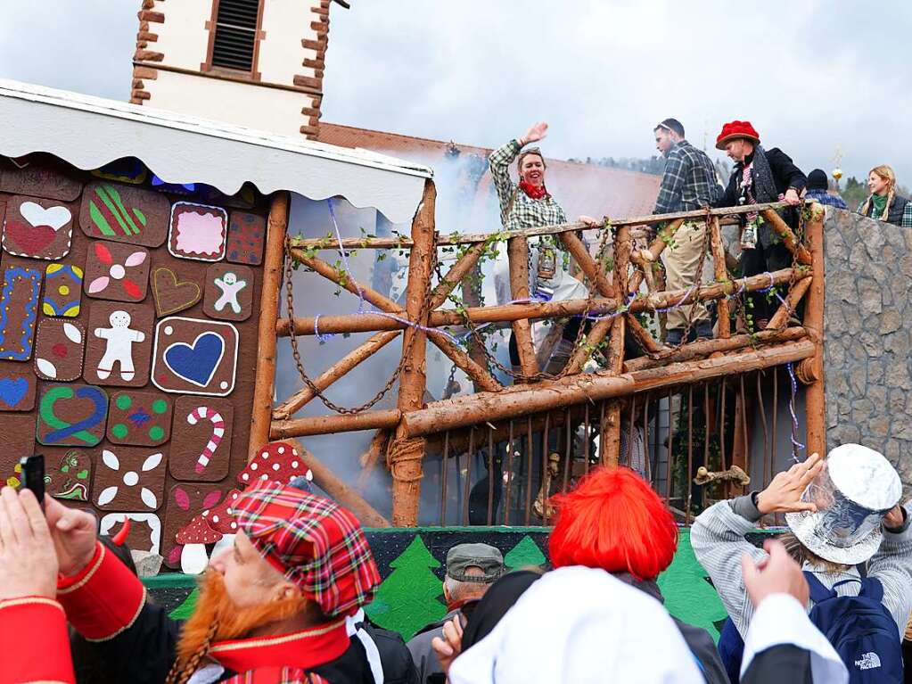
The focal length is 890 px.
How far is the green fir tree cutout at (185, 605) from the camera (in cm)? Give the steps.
Edge pixels: (170, 616), (198, 588)
True span ≈ 17.2 cm
Apparent span = sqrt((198 - 170)^2 + (616 - 588)^2) = 40 px
Distance from the camera = focal length * true span / apparent span = 890 * 17.2 / 40 = 382.7 cm
